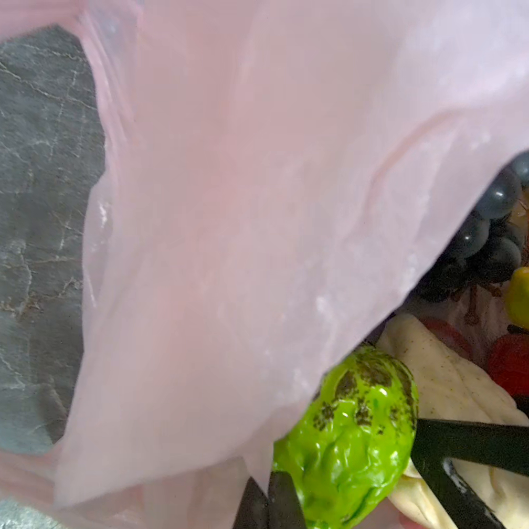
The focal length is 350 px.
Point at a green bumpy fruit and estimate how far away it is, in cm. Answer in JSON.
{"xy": [345, 451], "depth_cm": 10.0}
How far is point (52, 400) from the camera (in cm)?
13.6
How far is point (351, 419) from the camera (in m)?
0.10
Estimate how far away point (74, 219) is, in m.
0.15
